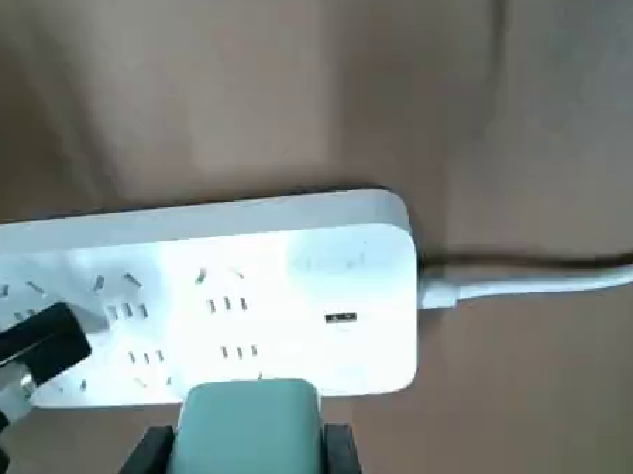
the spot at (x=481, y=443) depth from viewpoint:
300mm
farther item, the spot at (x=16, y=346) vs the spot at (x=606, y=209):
the spot at (x=606, y=209)
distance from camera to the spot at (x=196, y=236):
197mm
